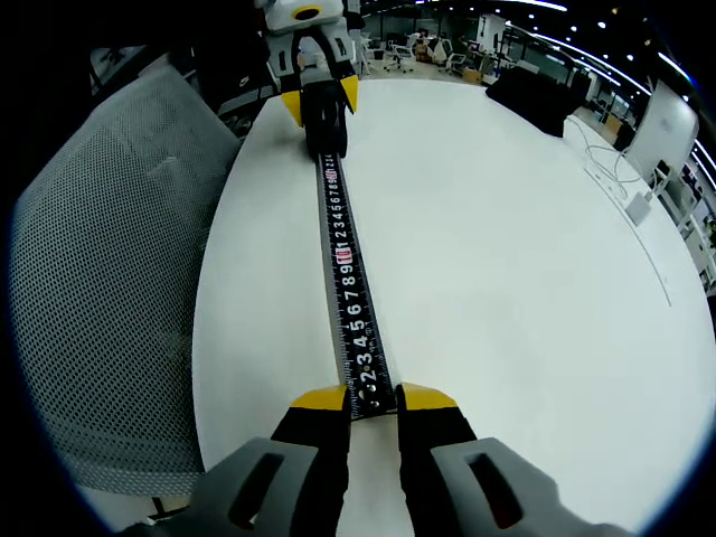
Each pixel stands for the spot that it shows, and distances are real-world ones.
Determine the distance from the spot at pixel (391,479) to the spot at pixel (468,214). 8.4 inches.
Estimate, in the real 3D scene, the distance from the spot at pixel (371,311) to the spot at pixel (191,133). 12.5 inches.
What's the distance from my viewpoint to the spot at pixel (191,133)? 8.0 inches.
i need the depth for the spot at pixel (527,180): 9.1 inches.
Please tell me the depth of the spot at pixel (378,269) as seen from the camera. 6.7 inches.
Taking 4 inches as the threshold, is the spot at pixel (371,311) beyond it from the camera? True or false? True.
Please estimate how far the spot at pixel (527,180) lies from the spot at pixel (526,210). 2.6 inches.
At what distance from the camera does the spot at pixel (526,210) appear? 7.9 inches.
